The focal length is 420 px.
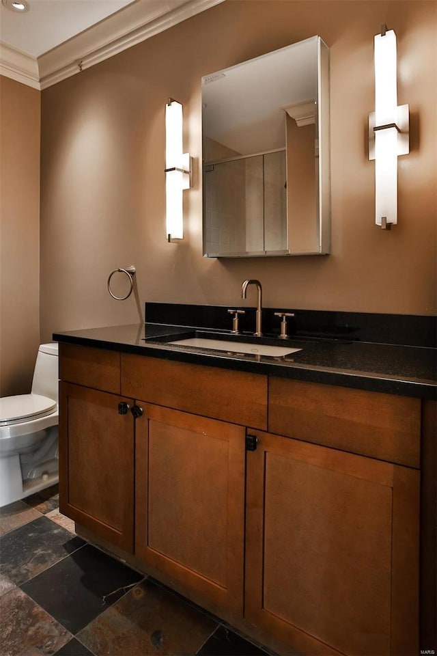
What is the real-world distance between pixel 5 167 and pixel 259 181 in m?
1.79

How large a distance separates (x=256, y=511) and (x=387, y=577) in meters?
0.36

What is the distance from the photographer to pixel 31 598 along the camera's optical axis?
4.82 feet

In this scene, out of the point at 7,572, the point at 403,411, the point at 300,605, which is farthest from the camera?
the point at 7,572

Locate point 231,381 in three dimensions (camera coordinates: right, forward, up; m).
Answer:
(0.04, 1.22, -0.15)

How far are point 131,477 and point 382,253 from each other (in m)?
1.19

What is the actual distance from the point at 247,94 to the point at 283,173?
39 cm

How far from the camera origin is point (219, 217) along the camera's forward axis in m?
1.87

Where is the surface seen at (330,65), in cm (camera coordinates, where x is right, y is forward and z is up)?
(41, 157, 97)

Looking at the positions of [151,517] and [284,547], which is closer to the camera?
[284,547]

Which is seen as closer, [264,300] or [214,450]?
[214,450]

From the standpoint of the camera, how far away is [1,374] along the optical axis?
2.66m

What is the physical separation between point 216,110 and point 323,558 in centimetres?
173

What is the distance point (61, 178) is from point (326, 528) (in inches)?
98.2

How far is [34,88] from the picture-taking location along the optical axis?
8.95ft

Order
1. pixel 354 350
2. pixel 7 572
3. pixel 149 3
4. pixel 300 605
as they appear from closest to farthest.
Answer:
pixel 300 605
pixel 354 350
pixel 7 572
pixel 149 3

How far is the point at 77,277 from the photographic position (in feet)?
8.46

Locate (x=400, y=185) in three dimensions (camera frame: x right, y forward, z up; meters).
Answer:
(0.62, 1.43, 0.48)

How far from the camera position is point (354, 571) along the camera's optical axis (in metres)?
1.02

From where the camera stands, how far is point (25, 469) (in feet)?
7.50

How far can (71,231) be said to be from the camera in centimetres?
261

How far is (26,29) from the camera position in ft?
7.57
